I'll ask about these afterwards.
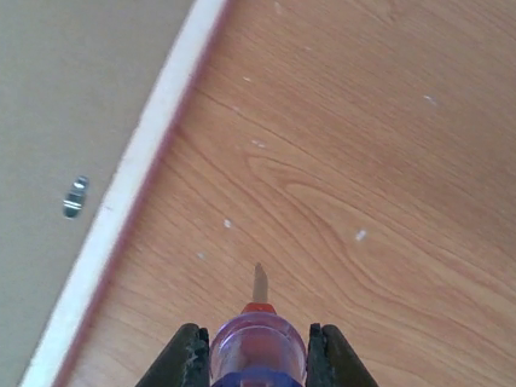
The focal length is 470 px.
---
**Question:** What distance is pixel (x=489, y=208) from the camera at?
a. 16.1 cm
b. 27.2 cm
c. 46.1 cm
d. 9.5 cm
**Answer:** b

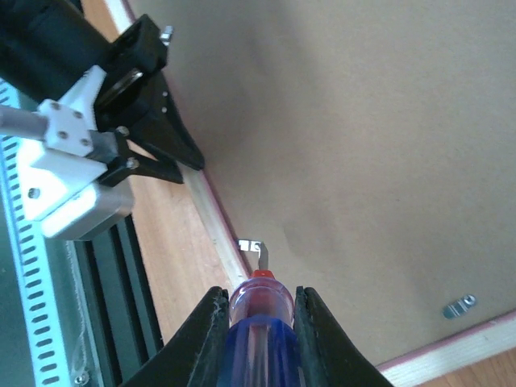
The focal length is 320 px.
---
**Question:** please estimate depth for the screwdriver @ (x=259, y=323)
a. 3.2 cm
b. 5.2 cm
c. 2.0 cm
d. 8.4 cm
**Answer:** d

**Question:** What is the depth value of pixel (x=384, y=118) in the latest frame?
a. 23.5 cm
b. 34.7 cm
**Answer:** a

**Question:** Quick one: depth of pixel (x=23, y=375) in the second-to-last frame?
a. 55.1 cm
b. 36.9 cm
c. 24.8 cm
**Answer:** c

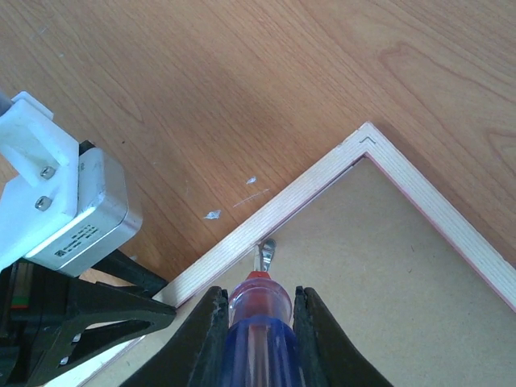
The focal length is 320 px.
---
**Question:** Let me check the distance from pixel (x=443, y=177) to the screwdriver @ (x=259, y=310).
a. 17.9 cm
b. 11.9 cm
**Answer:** a

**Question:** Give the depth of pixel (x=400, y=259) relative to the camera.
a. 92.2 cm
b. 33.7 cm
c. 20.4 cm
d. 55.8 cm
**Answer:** c

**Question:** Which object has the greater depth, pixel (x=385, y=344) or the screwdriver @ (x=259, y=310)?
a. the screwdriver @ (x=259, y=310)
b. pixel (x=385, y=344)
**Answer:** b

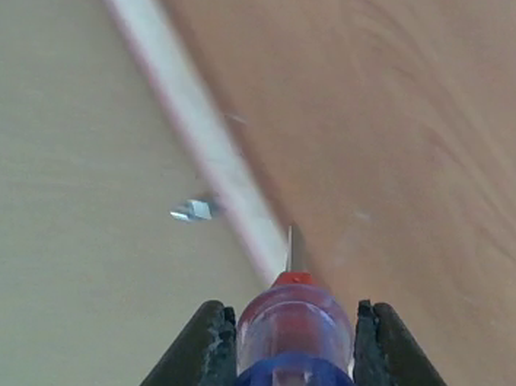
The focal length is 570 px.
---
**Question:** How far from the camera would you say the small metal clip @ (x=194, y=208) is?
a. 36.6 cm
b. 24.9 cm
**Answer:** b

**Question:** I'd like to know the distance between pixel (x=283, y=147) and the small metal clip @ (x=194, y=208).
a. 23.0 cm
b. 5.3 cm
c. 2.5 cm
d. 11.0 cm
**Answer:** b

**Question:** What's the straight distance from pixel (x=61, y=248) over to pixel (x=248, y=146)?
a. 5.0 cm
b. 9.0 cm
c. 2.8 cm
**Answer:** b

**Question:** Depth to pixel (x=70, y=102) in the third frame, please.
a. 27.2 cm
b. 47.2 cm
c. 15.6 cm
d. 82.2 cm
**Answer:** a

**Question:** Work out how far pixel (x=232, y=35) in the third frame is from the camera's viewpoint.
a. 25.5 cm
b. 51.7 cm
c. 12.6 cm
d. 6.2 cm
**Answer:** a

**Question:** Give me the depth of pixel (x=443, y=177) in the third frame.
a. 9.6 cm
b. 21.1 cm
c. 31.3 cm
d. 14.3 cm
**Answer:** b

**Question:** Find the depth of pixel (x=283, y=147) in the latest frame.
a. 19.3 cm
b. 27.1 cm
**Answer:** b

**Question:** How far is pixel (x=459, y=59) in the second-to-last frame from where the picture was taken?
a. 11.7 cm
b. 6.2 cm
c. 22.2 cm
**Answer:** c

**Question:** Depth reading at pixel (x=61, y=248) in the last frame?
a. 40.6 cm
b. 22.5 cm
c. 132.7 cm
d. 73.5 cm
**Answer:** b

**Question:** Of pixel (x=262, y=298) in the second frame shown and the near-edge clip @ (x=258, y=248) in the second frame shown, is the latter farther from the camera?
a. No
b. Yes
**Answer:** b

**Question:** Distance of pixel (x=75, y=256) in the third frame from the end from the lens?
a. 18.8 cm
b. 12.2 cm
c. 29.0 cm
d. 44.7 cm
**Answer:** c

